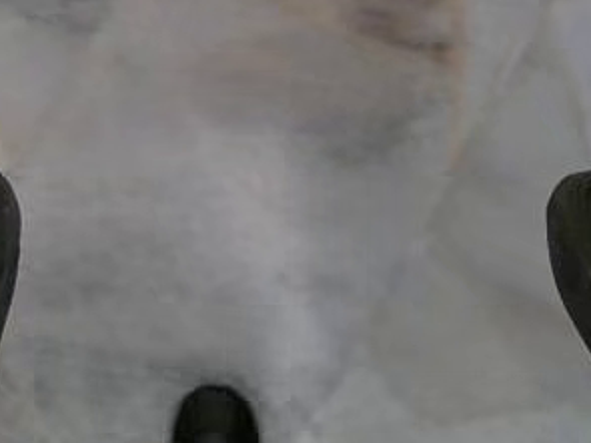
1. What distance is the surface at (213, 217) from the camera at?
66.3 centimeters
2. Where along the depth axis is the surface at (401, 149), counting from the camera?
68.2 centimeters
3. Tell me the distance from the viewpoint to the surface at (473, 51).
69.6 centimeters
